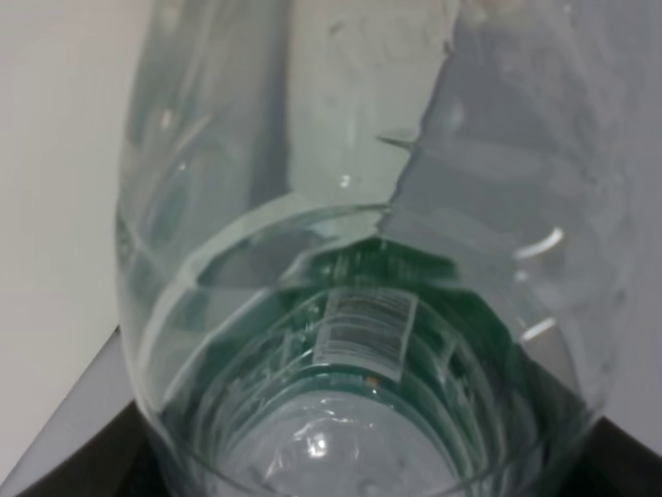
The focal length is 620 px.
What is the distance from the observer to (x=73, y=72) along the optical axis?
0.22 meters

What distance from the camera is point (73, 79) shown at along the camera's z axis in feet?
0.73

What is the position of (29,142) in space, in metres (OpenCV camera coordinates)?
(-0.107, -0.039, 0.225)

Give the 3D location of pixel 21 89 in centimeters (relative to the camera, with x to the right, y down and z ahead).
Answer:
(-10.2, -5.4, 20.8)

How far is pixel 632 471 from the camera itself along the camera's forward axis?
9.5cm

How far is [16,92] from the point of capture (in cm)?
20.7

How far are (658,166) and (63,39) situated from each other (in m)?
0.27

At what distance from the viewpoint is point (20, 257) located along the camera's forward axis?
0.25 m

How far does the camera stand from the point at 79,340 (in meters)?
0.32

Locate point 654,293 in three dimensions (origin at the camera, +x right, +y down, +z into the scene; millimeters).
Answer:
(157, 20, 303)

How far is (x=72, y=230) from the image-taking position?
10.61 inches

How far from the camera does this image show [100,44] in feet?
0.73

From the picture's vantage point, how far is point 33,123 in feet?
0.72

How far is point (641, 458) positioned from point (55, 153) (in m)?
0.22
